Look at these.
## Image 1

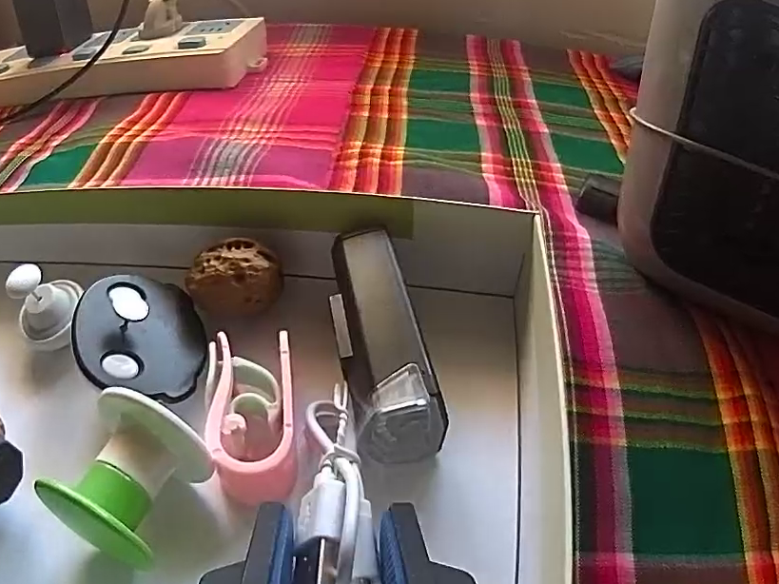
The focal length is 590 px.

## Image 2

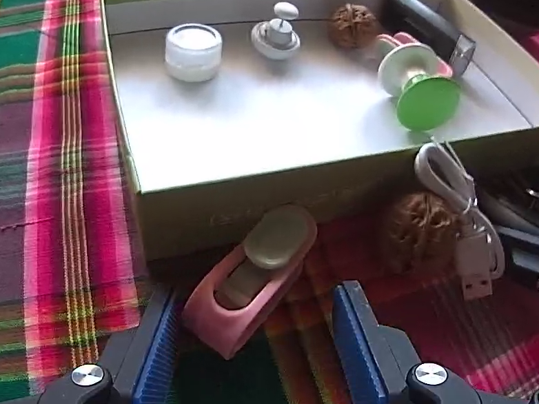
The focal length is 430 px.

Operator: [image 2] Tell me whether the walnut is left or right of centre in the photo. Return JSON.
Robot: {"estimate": "right"}
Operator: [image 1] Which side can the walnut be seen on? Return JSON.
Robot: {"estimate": "left"}
